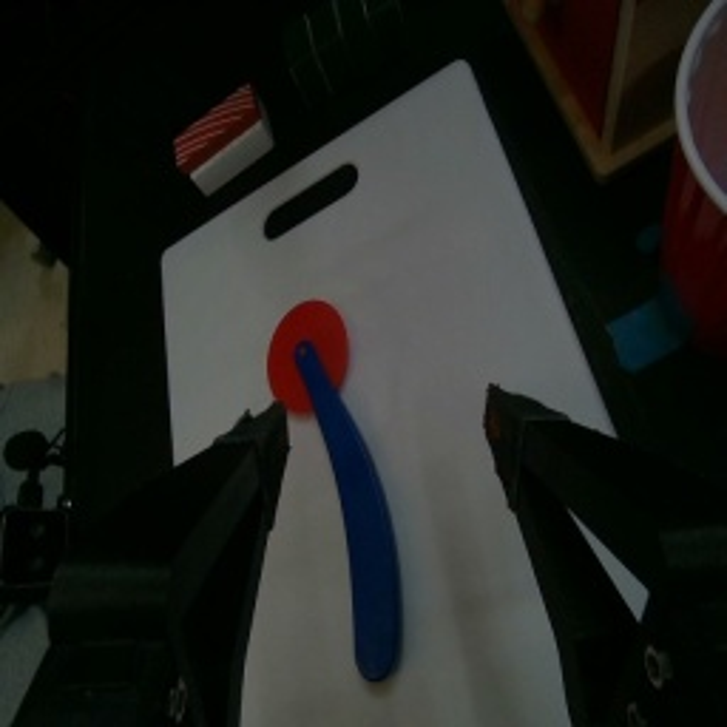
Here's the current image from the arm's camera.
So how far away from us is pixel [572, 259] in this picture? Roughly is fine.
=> 27 cm.
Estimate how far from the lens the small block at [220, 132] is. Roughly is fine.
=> 37 cm.
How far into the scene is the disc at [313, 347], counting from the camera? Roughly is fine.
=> 30 cm.
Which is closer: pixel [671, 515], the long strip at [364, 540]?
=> Pixel [671, 515].
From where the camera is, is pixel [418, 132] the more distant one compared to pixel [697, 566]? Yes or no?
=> Yes.
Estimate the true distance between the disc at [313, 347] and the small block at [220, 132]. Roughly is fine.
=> 17 cm.
